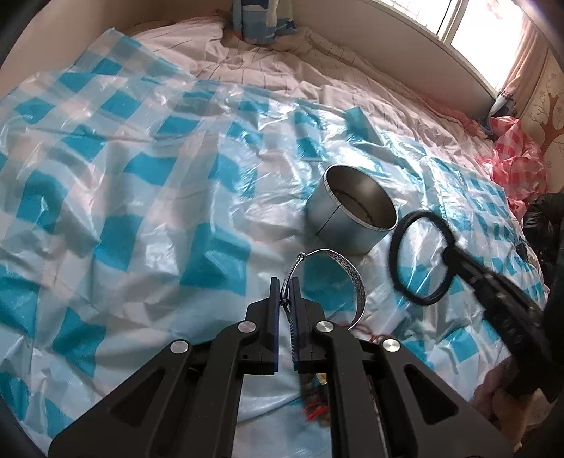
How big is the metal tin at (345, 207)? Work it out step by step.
Actual span ≈ 8.7 cm
Edges: (319, 181), (379, 241)
Span in the image = √((379 − 319)² + (241 − 181)²) = 85 px
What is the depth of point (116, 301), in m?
0.126
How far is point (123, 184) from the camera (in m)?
0.185
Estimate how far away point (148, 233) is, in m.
0.162
